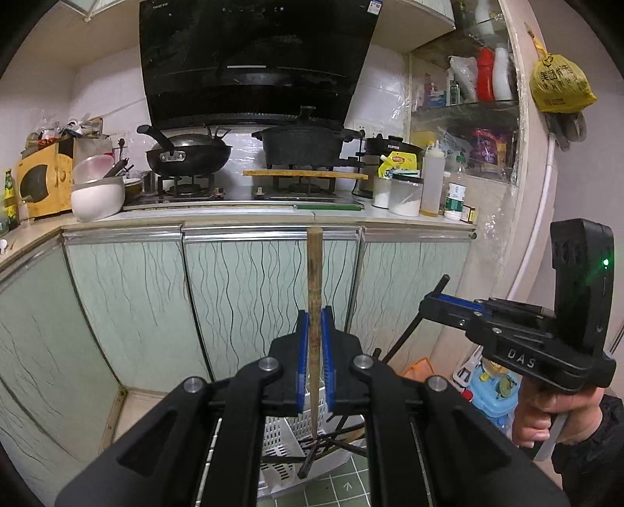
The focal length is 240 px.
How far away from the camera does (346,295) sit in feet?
2.191

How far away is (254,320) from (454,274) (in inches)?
26.49

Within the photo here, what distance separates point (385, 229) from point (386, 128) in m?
0.750

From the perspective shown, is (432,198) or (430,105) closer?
(432,198)

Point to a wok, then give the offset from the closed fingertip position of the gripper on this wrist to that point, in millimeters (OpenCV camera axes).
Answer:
(187, 154), offset (-375, -351, 471)

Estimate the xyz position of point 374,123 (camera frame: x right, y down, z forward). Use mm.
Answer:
(303, -672, 1024)

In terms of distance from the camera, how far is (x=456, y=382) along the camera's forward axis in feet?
2.318

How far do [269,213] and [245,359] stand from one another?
1.528 ft

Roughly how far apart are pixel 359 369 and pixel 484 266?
2.632 ft

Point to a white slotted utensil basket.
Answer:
(291, 429)

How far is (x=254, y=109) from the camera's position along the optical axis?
2.798 feet

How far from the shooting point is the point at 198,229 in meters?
0.521

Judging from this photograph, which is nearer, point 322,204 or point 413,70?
point 322,204

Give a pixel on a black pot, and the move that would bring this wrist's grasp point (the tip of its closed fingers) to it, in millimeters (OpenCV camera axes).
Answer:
(304, 146), offset (-25, -393, 572)

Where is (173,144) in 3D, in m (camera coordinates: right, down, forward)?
(-0.408, -0.339, 0.560)

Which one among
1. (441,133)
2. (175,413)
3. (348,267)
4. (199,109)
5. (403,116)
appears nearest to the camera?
(175,413)

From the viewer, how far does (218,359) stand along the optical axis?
0.681m

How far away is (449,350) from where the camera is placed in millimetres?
799

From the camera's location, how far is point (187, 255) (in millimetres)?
538

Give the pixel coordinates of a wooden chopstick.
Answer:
[314, 281]

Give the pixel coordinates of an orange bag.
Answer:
(419, 371)

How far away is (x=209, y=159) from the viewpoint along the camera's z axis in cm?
67.9
